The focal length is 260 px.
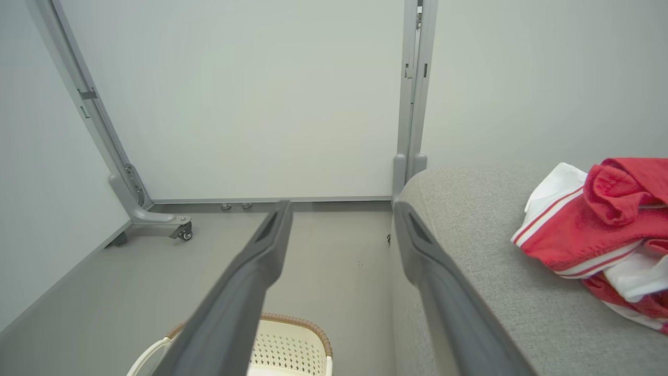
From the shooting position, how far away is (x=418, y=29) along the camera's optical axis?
0.654 meters

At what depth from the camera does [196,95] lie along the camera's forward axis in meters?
0.775

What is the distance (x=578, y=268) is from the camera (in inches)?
8.31

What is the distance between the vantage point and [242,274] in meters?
0.075

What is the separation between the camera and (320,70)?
71.8 centimetres

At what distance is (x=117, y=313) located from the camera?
2.153ft

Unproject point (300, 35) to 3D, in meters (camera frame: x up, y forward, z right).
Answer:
(0.408, 0.678, -0.087)

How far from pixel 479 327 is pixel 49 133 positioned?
975 mm

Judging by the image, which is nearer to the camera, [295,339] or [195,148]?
[295,339]

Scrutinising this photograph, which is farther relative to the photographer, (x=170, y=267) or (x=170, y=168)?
(x=170, y=168)

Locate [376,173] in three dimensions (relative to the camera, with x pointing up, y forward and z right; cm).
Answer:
(5.0, 86.3, 14.6)

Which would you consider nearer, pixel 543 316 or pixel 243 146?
pixel 543 316

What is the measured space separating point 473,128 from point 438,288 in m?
0.819

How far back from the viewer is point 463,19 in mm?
628

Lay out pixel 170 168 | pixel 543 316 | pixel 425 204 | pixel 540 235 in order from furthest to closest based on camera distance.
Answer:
pixel 170 168
pixel 425 204
pixel 540 235
pixel 543 316

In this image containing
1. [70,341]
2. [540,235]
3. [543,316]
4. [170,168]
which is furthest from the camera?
[170,168]

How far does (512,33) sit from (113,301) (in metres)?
1.283

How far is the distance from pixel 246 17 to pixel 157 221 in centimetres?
70.4

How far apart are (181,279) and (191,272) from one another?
31mm

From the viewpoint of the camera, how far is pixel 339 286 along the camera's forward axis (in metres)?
0.677

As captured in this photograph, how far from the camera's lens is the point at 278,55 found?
0.705 metres

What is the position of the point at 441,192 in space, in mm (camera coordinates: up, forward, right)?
(-7, 418, 177)

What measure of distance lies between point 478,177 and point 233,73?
0.693 meters
